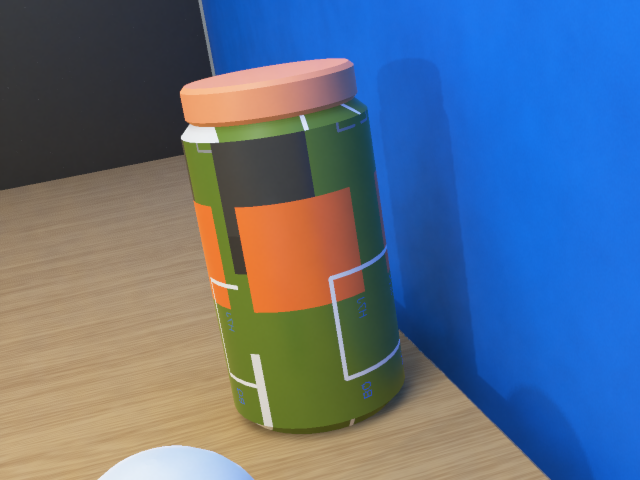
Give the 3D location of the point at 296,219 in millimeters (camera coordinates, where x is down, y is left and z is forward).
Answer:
(-8, 9, 331)

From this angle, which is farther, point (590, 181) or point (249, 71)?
point (249, 71)

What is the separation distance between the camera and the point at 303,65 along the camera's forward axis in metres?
0.360

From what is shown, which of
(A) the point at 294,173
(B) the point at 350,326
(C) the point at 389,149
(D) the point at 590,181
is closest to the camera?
(D) the point at 590,181

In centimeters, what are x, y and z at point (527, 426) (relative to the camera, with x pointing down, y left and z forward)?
(7.8, -8.6, 36.2)

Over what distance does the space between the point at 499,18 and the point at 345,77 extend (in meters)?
0.064

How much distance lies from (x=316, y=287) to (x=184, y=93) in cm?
9.2

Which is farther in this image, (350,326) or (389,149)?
(389,149)

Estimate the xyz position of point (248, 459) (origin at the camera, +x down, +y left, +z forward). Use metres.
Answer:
(0.089, 0.029, 0.351)

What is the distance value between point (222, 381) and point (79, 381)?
0.083 meters

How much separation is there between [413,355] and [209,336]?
4.96 inches

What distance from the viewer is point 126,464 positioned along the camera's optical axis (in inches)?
9.38

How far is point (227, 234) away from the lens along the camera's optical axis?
0.340 m

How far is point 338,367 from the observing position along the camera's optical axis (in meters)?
0.350

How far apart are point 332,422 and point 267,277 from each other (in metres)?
0.067

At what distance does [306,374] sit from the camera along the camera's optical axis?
34.9 cm

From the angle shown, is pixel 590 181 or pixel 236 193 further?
pixel 236 193

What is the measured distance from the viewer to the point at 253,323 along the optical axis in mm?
348

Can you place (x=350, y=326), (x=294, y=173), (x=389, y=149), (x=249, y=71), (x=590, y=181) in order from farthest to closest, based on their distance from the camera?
1. (x=389, y=149)
2. (x=249, y=71)
3. (x=350, y=326)
4. (x=294, y=173)
5. (x=590, y=181)

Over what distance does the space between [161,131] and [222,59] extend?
0.445ft

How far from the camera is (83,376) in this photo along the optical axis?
461 millimetres

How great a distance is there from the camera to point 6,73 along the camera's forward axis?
1030 millimetres

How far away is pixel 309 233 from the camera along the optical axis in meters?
0.333
